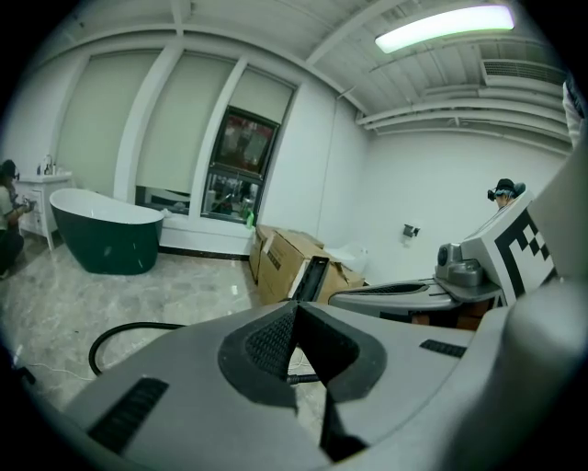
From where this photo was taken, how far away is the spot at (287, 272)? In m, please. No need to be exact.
0.81
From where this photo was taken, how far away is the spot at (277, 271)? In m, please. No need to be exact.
0.88
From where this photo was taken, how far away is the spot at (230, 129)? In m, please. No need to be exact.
1.43
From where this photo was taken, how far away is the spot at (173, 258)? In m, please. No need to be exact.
1.27
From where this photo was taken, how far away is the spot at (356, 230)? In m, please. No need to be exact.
2.23
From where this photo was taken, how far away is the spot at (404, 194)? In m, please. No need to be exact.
1.63
